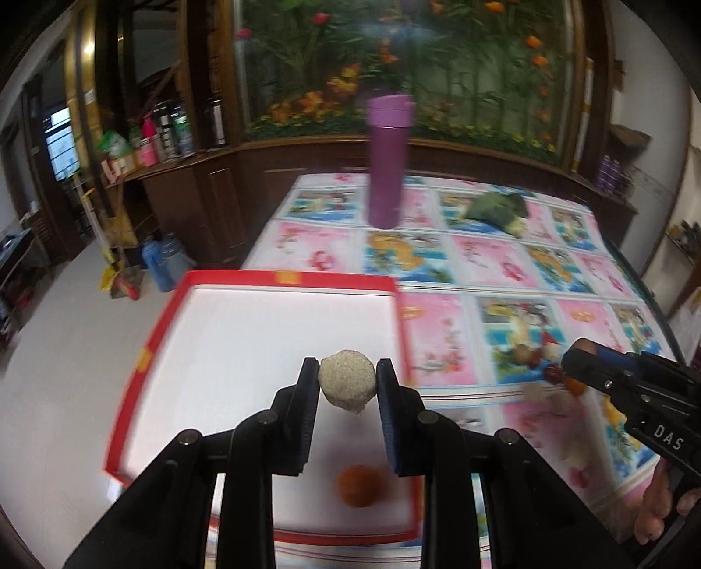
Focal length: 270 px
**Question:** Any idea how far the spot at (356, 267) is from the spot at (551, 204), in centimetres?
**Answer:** 51.4 cm

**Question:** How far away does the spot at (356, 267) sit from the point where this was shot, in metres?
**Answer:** 0.360 m

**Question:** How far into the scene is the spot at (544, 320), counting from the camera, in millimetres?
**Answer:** 281 mm

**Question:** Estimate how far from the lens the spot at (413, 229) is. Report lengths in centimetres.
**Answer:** 43.5 cm

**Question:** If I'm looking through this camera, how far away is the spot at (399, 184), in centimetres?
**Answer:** 38.6 cm

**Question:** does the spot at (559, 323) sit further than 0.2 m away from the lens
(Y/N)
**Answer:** Y

